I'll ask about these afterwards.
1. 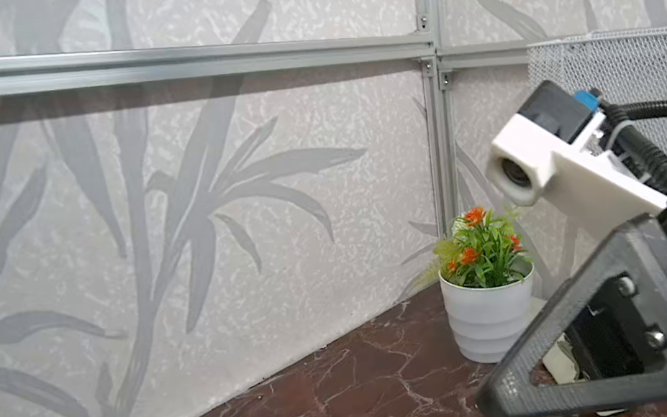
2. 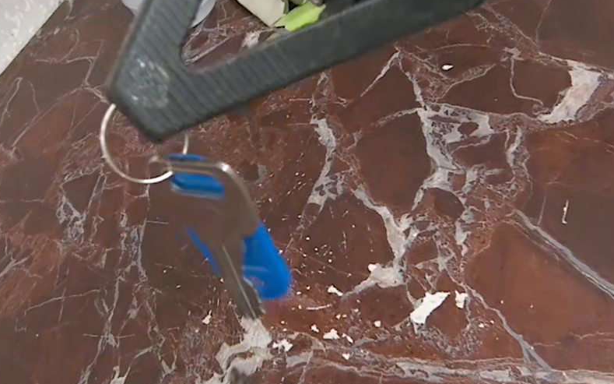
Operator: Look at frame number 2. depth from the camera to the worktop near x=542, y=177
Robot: 378 mm
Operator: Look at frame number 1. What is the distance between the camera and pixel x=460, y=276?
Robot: 606 mm
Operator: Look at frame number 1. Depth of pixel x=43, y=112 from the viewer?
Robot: 593 mm
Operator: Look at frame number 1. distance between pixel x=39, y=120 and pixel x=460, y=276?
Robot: 464 mm
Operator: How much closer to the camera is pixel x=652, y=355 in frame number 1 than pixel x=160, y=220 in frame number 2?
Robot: 272 mm
